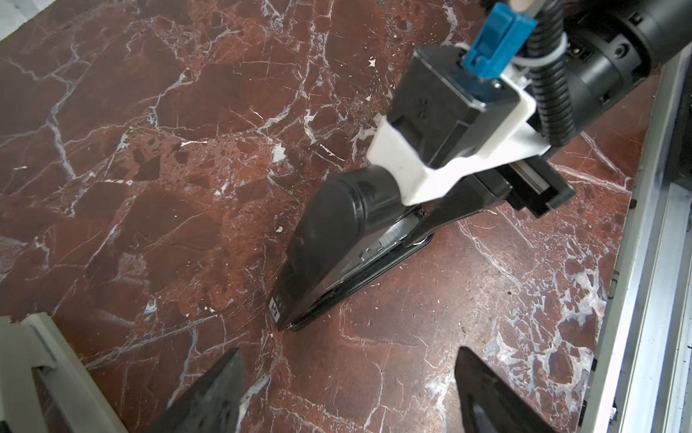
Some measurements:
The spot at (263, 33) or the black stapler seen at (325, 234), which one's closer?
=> the black stapler seen at (325, 234)
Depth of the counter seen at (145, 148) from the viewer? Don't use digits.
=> twenty-seven centimetres
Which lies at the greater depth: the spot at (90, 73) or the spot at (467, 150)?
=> the spot at (90, 73)
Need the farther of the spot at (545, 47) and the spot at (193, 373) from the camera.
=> the spot at (193, 373)
